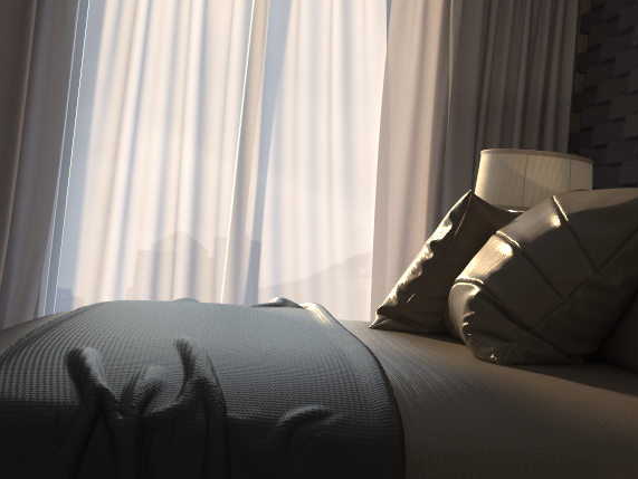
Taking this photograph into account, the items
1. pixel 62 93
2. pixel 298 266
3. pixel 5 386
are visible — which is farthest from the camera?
pixel 298 266

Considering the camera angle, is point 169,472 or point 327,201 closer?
point 169,472

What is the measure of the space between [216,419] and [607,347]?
1.11 metres

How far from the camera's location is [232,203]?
15.2ft

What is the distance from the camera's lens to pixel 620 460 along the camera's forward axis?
1405mm

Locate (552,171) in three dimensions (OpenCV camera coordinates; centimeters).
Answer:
(85, -25, 352)

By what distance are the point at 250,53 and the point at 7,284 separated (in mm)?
1488

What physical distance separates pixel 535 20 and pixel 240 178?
1707 millimetres

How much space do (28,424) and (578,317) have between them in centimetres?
115

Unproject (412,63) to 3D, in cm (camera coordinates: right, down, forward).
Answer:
(46, -87, 478)

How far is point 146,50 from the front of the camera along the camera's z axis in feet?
14.7

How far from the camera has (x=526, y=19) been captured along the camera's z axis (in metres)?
4.85

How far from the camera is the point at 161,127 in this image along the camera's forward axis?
4.52m

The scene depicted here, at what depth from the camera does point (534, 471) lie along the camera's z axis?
137cm

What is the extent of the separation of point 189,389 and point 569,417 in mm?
588

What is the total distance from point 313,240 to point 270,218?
0.75 ft

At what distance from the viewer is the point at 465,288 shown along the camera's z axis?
2.12 m

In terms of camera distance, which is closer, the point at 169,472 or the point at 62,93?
the point at 169,472

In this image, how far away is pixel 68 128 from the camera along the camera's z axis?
443 centimetres

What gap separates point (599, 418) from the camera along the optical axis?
153 cm

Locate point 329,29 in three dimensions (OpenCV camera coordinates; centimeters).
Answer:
(5, -100, 467)

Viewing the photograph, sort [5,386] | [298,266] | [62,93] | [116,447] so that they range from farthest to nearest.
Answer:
1. [298,266]
2. [62,93]
3. [5,386]
4. [116,447]

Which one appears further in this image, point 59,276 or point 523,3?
point 523,3
